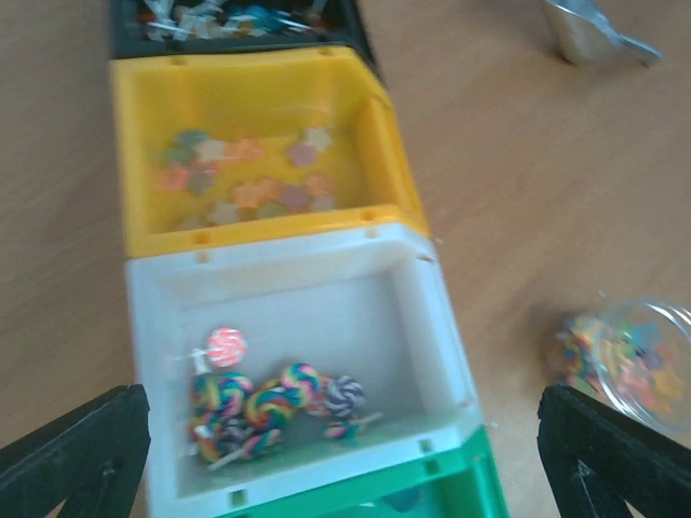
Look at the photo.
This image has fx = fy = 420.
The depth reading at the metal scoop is 38.9cm.
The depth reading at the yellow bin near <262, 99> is 28.2cm.
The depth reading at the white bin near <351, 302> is 29.5cm.
